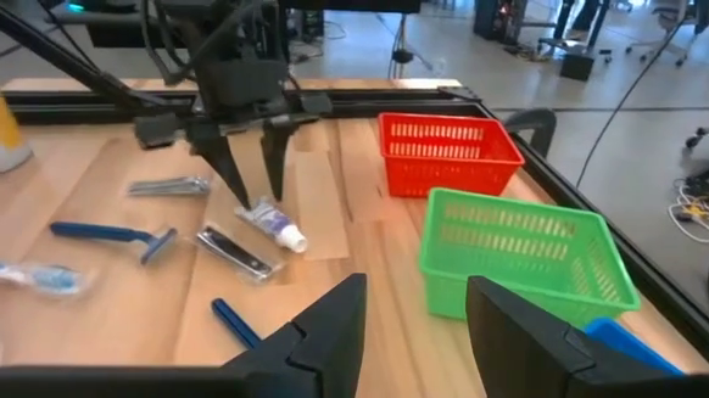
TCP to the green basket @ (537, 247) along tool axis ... 245 millimeters
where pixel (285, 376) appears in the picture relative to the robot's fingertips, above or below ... below
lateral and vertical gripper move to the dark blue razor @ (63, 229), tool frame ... 298 millimeters left, then 74 millimeters down
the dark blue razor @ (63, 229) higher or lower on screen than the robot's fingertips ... higher
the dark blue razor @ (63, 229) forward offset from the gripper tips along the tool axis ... 227 millimeters
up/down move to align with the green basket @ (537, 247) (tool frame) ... 99 millimeters down
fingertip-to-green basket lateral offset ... 130 millimeters right
